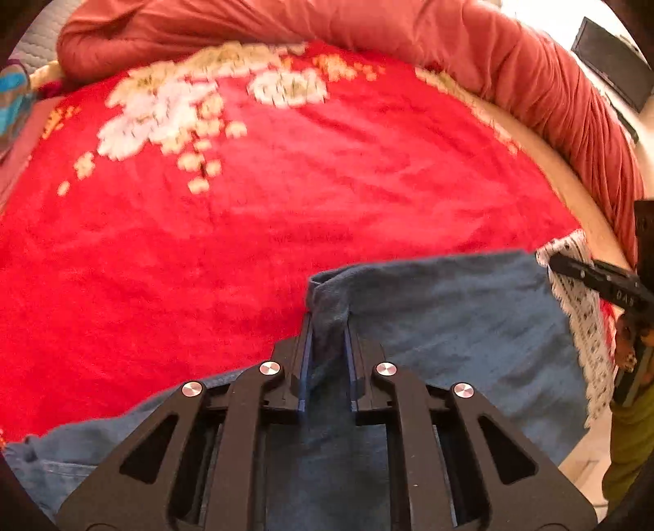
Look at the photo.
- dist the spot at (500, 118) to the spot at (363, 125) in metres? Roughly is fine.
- roughly 0.42 metres
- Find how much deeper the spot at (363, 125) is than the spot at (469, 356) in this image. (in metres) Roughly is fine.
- roughly 0.12 metres
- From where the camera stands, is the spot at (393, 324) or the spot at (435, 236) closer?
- the spot at (393, 324)
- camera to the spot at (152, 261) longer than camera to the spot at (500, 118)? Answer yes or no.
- no
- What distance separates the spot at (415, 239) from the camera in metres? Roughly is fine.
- roughly 0.17 metres
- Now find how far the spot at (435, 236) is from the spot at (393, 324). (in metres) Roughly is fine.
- roughly 0.09 metres
